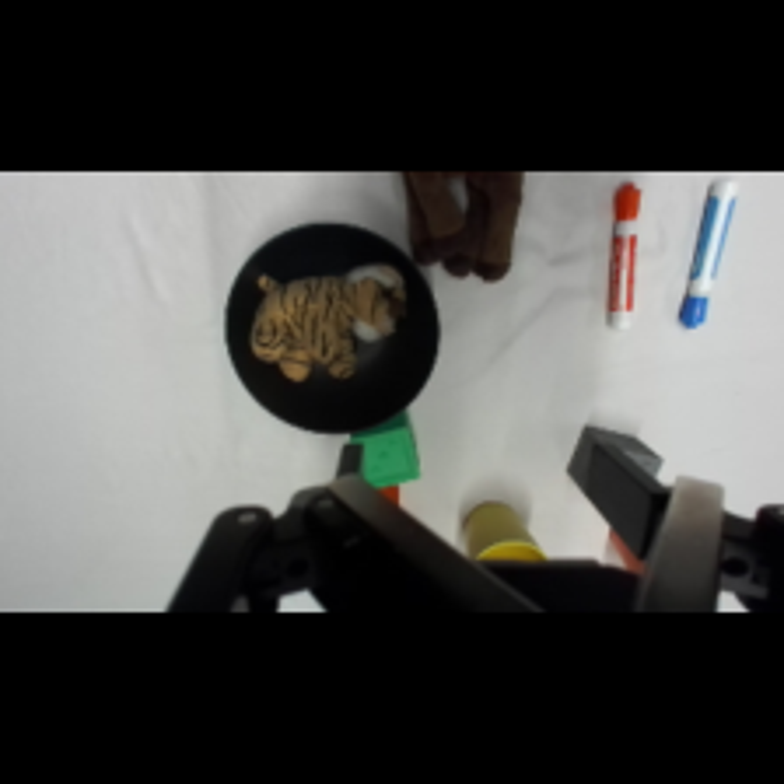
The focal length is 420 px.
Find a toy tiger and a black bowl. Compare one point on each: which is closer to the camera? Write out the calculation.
Toy tiger: pixel (299, 323), depth ≈ 34.2 cm
Black bowl: pixel (393, 372), depth ≈ 40.2 cm
Depths: 34.2 < 40.2
Answer: toy tiger
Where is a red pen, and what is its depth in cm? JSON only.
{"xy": [628, 201], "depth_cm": 36.8}
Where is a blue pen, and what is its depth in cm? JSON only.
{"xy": [722, 201], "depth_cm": 37.0}
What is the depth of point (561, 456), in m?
0.456
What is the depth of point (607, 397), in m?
0.435
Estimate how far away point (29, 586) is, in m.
0.506
